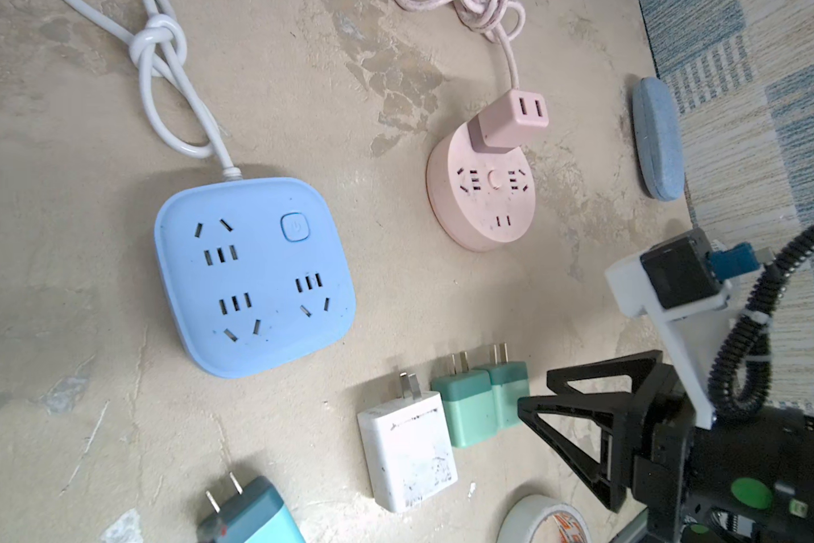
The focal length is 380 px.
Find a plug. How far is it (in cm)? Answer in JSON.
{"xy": [465, 389], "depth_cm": 27.5}
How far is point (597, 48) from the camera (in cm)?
50.4
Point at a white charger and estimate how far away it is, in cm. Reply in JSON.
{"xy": [404, 427], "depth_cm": 24.0}
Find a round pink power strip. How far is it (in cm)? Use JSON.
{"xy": [479, 185], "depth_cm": 30.9}
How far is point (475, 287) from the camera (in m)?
0.330
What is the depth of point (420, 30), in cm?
34.1
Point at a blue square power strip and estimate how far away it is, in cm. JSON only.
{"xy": [248, 244], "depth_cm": 20.9}
